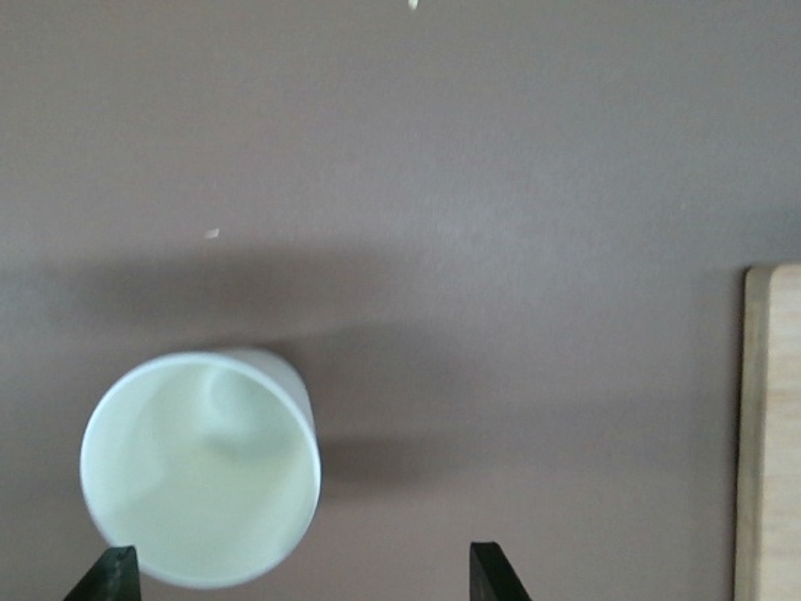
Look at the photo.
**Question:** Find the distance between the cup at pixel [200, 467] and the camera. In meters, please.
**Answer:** 0.233 m

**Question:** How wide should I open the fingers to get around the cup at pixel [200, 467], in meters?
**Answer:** 0.076 m

